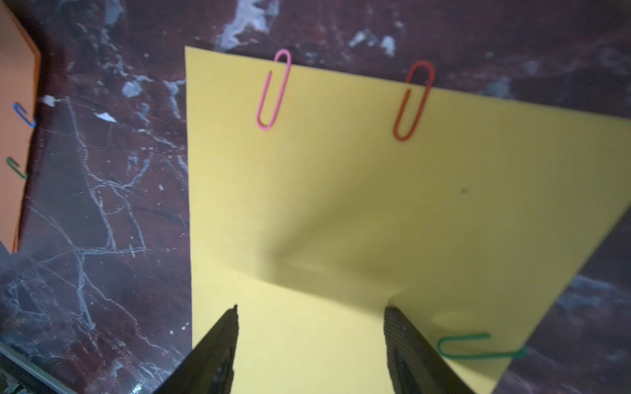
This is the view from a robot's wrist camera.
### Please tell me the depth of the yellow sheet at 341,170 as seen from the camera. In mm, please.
85 mm.

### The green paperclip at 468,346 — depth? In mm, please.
Around 87 mm.

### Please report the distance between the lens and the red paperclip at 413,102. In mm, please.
72 mm.

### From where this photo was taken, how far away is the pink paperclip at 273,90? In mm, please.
That's 87 mm.

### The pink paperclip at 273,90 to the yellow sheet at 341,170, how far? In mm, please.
Close to 40 mm.

